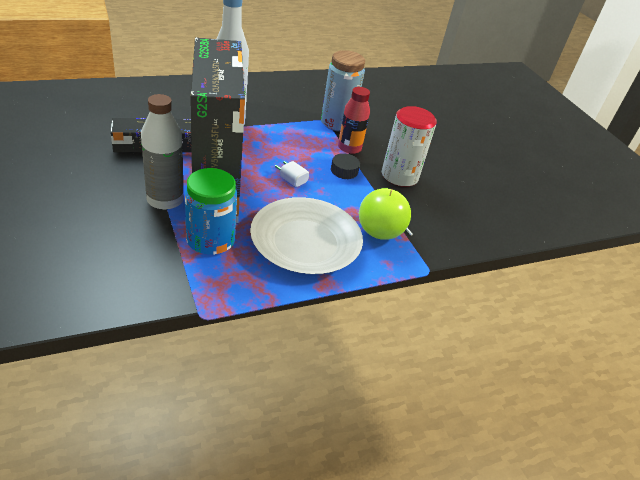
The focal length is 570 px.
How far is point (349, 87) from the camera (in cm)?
100.4
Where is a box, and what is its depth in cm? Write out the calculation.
Location: (218, 107)
Edges: (191, 130), (242, 130)
Size in the image = 242 - 191 = 51 px
Real size ≈ 6.4 cm
Distance from the camera = focal length · real size / size in the image = 570 · 6.4 / 51 = 71.5 cm
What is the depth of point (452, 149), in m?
1.08
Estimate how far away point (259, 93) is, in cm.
113.9
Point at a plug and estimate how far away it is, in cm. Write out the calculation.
Location: (293, 173)
Edges: (283, 166), (305, 181)
Size in the image = √((305 - 283)² + (181 - 166)²) = 27 px
Real size ≈ 4.4 cm
Distance from the camera = focal length · real size / size in the image = 570 · 4.4 / 27 = 92.9 cm
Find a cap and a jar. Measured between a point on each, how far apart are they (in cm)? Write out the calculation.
Cap: at (345, 166), depth ≈ 95.4 cm
Jar: at (210, 211), depth ≈ 72.7 cm
Difference in the image plane ≈ 20.3 cm
Depth difference = 95.4 - 72.7 = 22.7 cm
Straight-line distance = √(difference in the image plane² + depth difference²) = √(20.3² + 22.7²) = 30.5 cm
